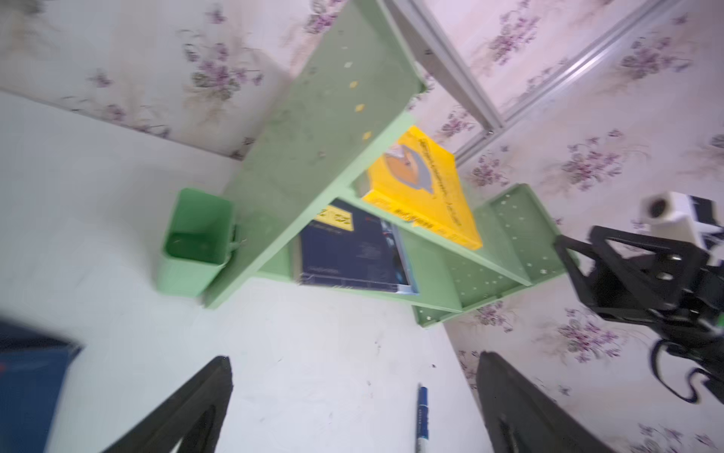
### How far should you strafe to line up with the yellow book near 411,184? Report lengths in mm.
right 57 millimetres

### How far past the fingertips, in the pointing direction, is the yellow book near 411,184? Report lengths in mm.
182 millimetres

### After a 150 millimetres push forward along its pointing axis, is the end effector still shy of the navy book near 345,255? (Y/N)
Y

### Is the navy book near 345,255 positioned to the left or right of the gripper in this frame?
left

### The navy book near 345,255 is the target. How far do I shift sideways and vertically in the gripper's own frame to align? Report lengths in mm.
left 13 millimetres / down 115 millimetres

